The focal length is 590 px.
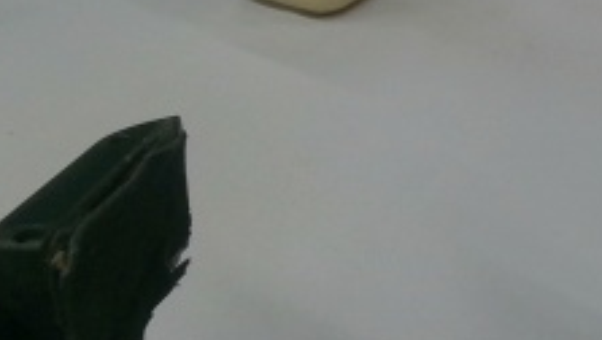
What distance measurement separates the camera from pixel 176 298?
20.4 cm

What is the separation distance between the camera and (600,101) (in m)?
0.255

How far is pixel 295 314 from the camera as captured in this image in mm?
193

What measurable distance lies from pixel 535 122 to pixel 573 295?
0.091 meters

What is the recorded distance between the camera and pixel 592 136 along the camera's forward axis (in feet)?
0.781

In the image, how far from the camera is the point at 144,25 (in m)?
0.360

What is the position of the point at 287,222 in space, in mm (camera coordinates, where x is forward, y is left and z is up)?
(223, 4, -19)

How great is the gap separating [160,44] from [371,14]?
12.2cm

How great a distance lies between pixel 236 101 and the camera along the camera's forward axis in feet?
0.944

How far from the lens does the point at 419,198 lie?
0.732 feet

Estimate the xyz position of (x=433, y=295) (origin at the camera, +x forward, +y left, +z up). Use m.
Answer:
(0.191, -0.043, -0.040)

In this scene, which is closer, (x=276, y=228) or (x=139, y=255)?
(x=139, y=255)

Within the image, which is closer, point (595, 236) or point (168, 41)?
point (595, 236)

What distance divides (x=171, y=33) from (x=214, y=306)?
19.9cm

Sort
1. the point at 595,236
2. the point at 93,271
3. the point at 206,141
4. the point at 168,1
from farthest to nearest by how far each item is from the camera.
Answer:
1. the point at 168,1
2. the point at 206,141
3. the point at 595,236
4. the point at 93,271

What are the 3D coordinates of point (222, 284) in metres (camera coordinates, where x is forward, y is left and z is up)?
(0.206, 0.025, -0.038)

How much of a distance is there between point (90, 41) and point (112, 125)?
9.2cm

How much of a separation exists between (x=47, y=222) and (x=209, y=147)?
0.196 meters

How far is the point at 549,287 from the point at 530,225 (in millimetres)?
27

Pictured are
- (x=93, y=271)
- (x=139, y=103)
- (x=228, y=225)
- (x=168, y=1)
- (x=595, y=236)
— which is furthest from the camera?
(x=168, y=1)

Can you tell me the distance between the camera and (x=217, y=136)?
26.8 centimetres

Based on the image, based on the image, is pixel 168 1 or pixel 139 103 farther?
pixel 168 1

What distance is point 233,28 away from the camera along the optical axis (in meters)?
0.344
